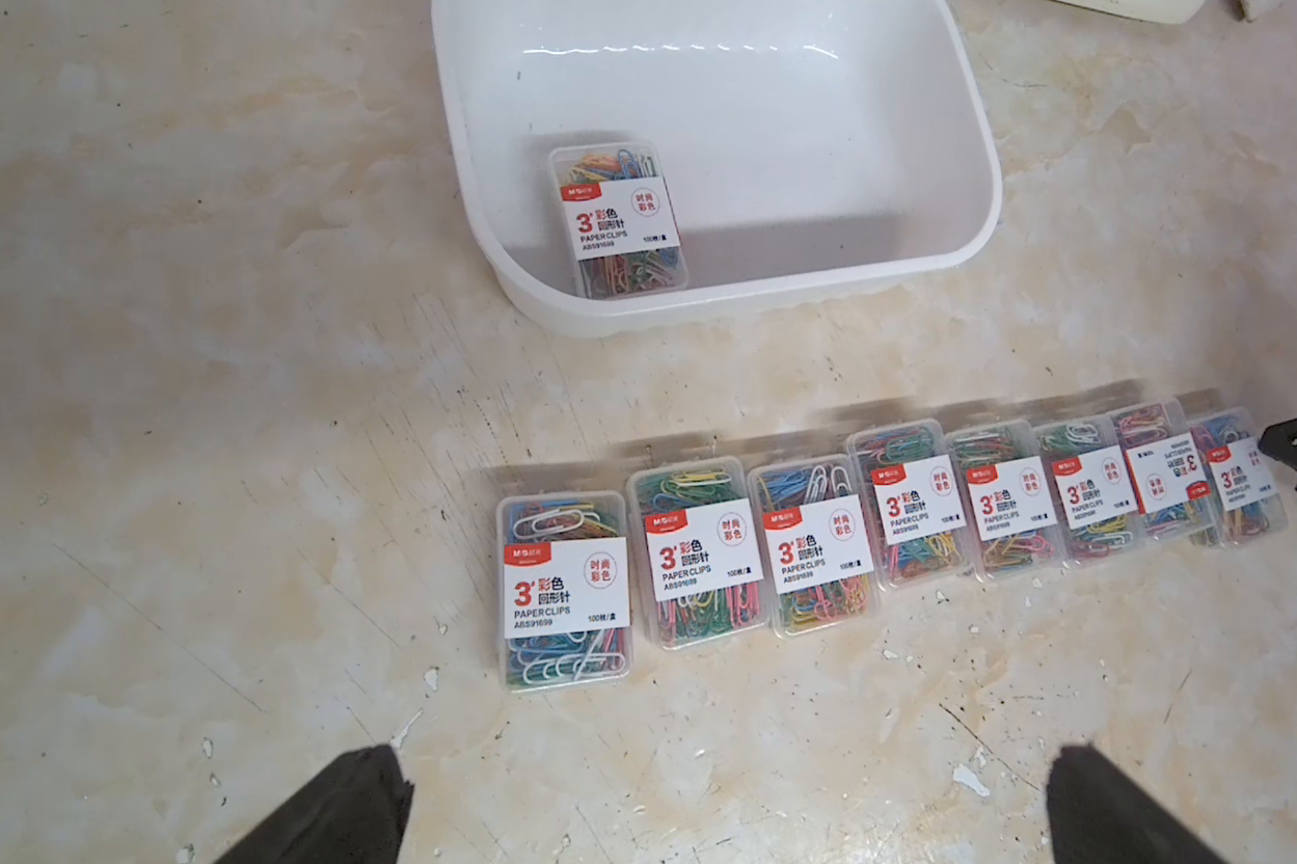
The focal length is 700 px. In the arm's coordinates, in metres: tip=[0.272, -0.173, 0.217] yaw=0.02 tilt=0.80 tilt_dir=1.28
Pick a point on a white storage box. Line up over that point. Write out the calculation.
White storage box: at (783, 16)
Going straight down, the gripper lands at: (563, 683)
Error right in the picture ≈ 0.096 m
Error up in the picture ≈ 0.306 m
Picture right, in the arm's axes = (cos(yaw), sin(yaw)) = (cos(0.02), sin(0.02)) = (1.000, 0.020)
Picture up, in the arm's axes = (-sin(yaw), cos(yaw)) = (-0.020, 1.000)
Move = error right * picture right + error up * picture up = 0.096 * (1.000, 0.020) + 0.306 * (-0.020, 1.000) = (0.090, 0.308) m
Target = tip + move = (0.272, -0.173) + (0.090, 0.308) = (0.362, 0.135) m
Distance to move = sqrt(0.090^2 + 0.308^2) = 0.321 m
Already lined up (within 0.02 m)? 0.321 >= 0.02, so no
